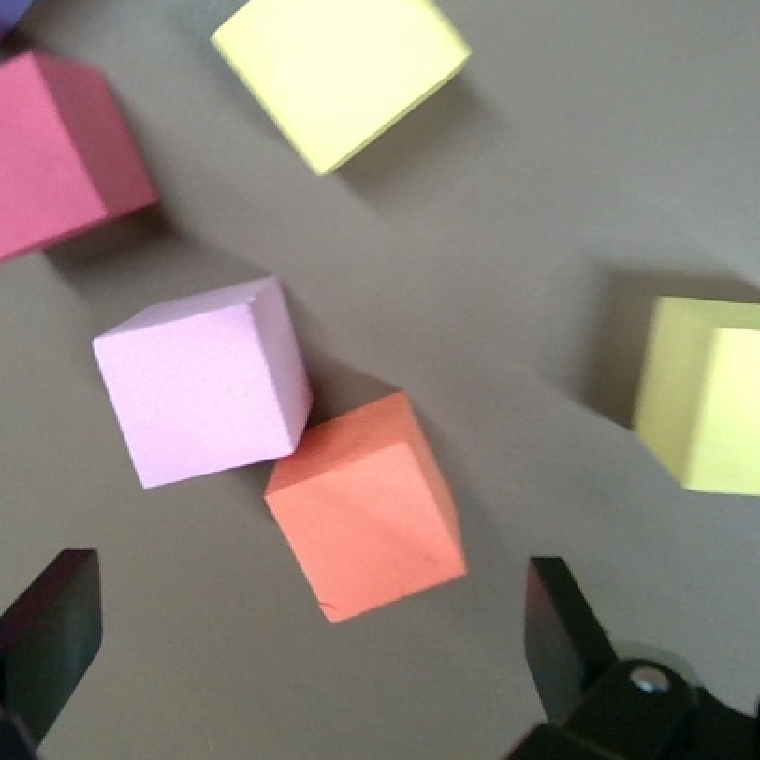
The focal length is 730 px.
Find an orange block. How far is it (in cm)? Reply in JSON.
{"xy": [360, 502], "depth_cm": 27.6}
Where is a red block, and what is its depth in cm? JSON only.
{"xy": [23, 160], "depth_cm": 25.1}
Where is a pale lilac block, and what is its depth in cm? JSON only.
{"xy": [206, 380], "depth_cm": 26.1}
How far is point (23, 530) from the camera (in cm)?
35.1
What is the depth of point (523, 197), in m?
0.31
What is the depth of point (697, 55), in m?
0.29
